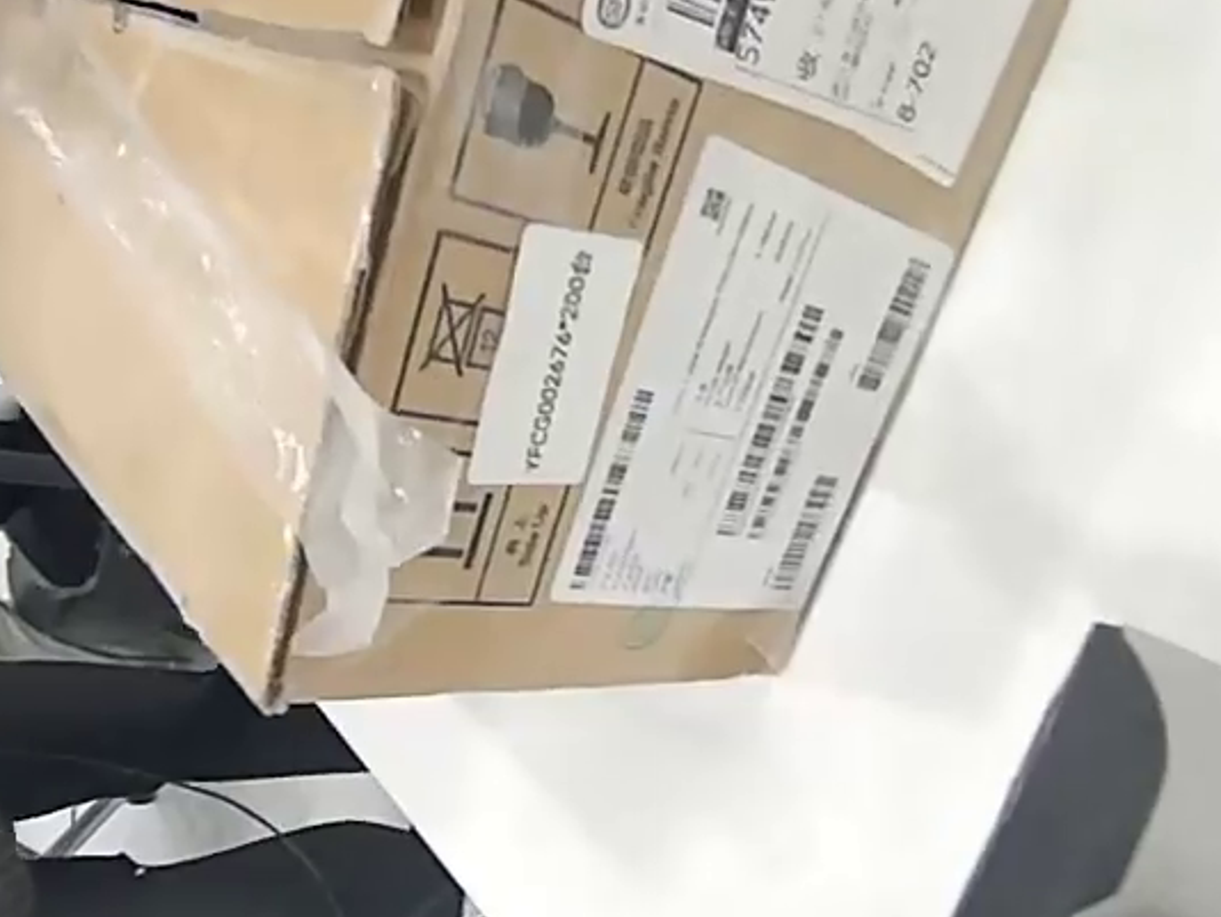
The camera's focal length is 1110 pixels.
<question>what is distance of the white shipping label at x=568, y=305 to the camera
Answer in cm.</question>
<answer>22 cm</answer>
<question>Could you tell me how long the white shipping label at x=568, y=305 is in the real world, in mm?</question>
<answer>51 mm</answer>
